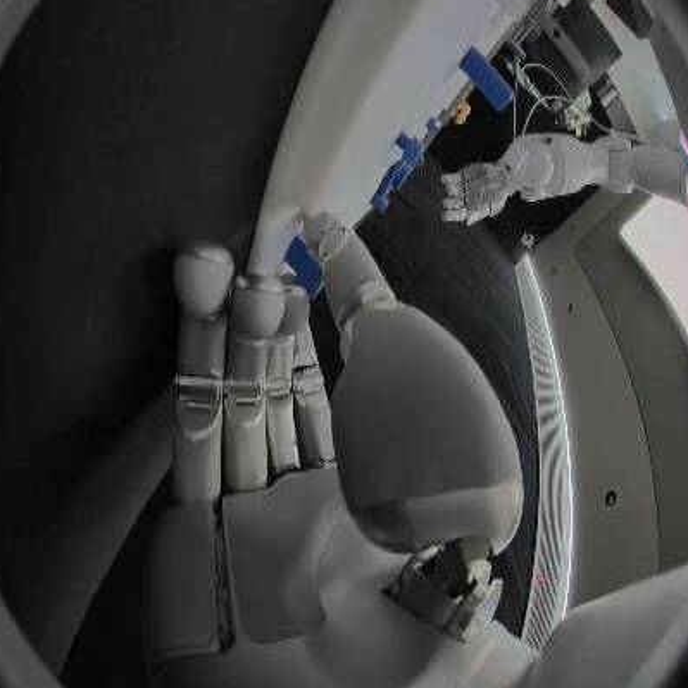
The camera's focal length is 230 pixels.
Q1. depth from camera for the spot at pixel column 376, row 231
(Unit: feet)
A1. 3.6 feet

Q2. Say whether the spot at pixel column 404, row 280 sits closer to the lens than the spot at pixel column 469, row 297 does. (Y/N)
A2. Y

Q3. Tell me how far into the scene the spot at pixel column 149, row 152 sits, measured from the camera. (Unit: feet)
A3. 0.1 feet

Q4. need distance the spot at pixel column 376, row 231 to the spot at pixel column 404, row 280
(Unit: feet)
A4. 0.8 feet

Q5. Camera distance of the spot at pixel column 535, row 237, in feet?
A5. 7.0 feet

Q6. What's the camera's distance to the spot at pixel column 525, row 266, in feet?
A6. 7.3 feet

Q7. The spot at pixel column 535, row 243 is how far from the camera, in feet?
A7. 7.1 feet

